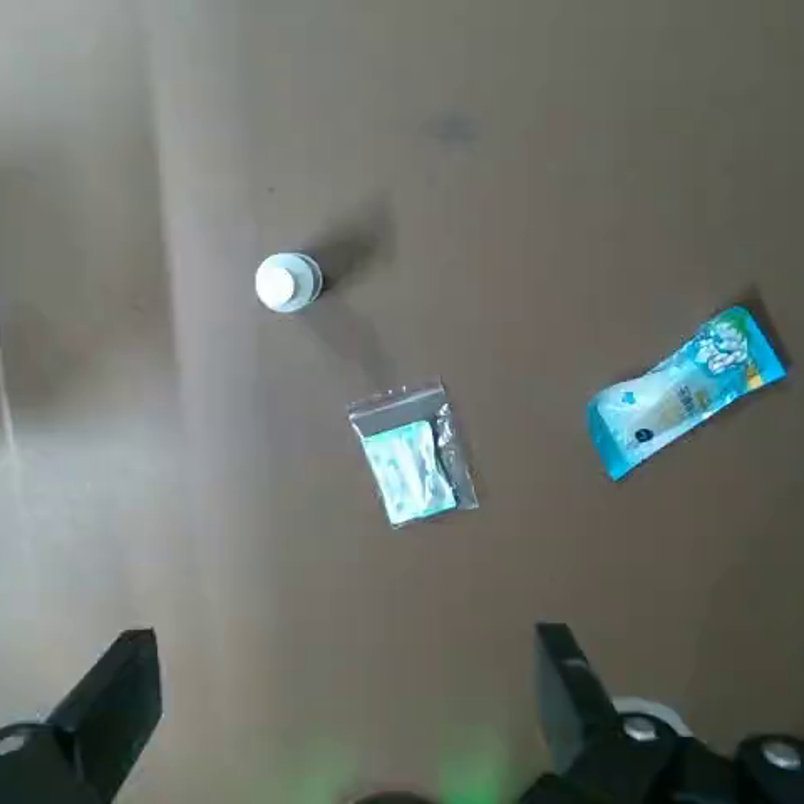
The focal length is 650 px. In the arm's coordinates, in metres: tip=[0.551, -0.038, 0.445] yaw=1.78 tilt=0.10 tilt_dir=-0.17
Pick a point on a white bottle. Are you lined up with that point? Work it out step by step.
White bottle: pixel (287, 282)
Spot straight below the gripper: (398, 363)
Error right in the picture ≈ -0.078 m
Error up in the picture ≈ 0.074 m
Picture right, in the arm's axes = (cos(yaw), sin(yaw)) = (cos(1.78), sin(1.78)) = (-0.208, 0.978)
Picture up, in the arm's axes = (-sin(yaw), cos(yaw)) = (-0.978, -0.208)
Move = error right × picture right + error up × picture up = -0.078 × (-0.208, 0.978) + 0.074 × (-0.978, -0.208) = (-0.056, -0.092) m
Goal = tip + move = (0.551, -0.038) + (-0.056, -0.092) = (0.495, -0.130) m
Distance to move = √((-0.056)² + (-0.092)²) = 0.108 m
Lined up (within 0.02 m)? 0.108 ≥ 0.02, so no
